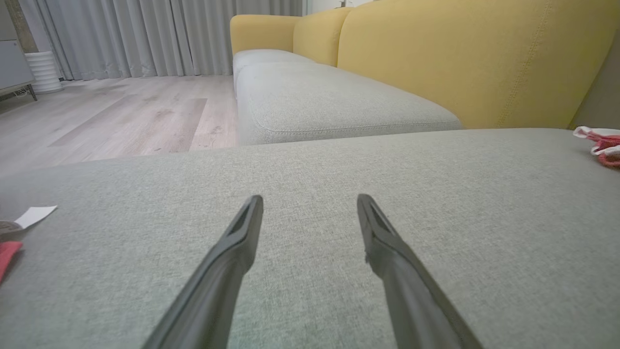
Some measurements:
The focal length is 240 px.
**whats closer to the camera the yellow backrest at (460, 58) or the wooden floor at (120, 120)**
The yellow backrest

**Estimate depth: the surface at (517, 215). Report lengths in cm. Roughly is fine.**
Roughly 18 centimeters

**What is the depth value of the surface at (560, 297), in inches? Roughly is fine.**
Roughly 5 inches

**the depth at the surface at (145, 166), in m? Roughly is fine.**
Roughly 0.26 meters

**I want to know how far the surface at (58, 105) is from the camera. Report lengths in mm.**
Roughly 1812 millimeters

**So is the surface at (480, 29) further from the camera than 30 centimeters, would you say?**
Yes

